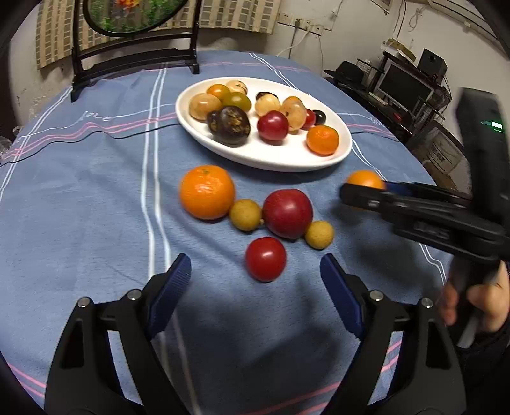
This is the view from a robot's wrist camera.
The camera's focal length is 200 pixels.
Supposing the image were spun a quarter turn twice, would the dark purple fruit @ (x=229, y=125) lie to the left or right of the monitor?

right

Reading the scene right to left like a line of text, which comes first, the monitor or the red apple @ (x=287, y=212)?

the monitor

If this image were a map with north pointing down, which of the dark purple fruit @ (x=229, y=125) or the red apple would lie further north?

the red apple

